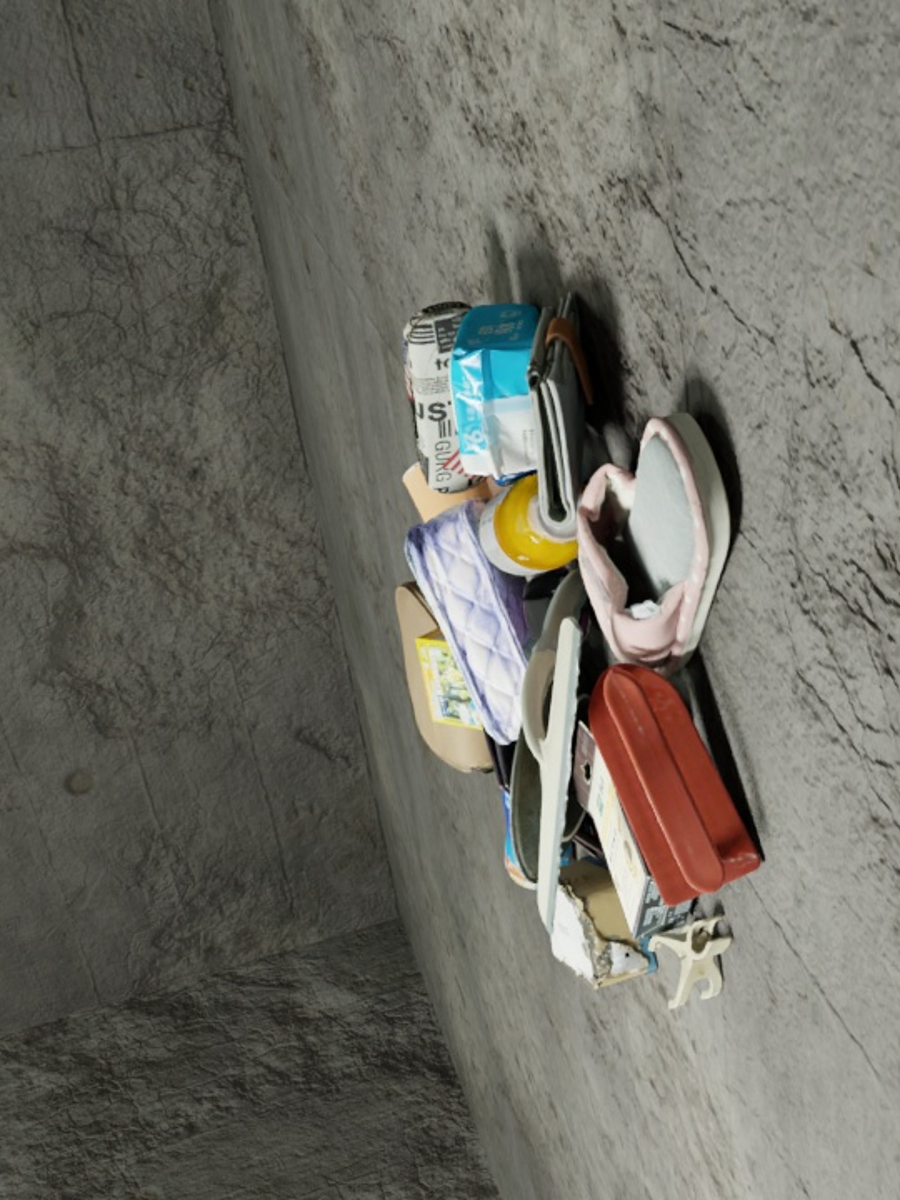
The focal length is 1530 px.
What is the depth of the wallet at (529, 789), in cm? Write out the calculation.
Edges: (521, 737), (532, 872)
Real span ~ 11.2 cm
Apparent span = sqrt((532 - 521)**2 + (872 - 737)**2) = 135 px
Distance from the camera = focal length * real span / apparent span = 1530 * 11.2 / 135 = 126.9 cm
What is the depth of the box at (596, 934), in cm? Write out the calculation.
Edges: (562, 868), (623, 981)
Real span ~ 11.1 cm
Apparent span = sqrt((623 - 562)**2 + (981 - 868)**2) = 128 px
Distance from the camera = focal length * real span / apparent span = 1530 * 11.1 / 128 = 132.7 cm
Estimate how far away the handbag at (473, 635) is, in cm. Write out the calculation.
Edges: (415, 525), (515, 741)
Real span ~ 19.1 cm
Apparent span = sqrt((515 - 415)**2 + (741 - 525)**2) = 238 px
Distance from the camera = focal length * real span / apparent span = 1530 * 19.1 / 238 = 122.8 cm
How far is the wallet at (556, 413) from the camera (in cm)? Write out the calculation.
Edges: (548, 302), (571, 533)
Real span ~ 14.6 cm
Apparent span = sqrt((571 - 548)**2 + (533 - 302)**2) = 232 px
Distance from the camera = focal length * real span / apparent span = 1530 * 14.6 / 232 = 96.3 cm
